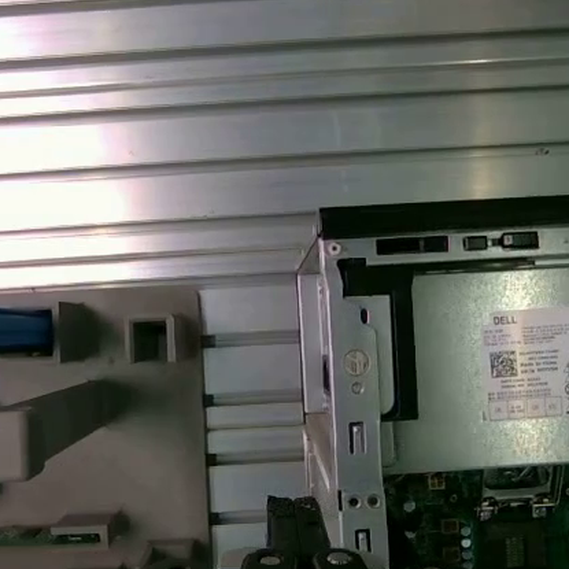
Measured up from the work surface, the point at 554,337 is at 155 millimeters.
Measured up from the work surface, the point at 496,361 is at 155 millimeters.
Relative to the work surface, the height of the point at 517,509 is 17 millimeters.
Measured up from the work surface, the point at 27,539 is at 22 millimeters.
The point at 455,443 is 155 millimeters above the work surface.
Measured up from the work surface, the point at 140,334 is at 30 millimeters.
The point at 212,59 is 0 millimeters above the work surface.
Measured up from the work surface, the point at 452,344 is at 156 millimeters.
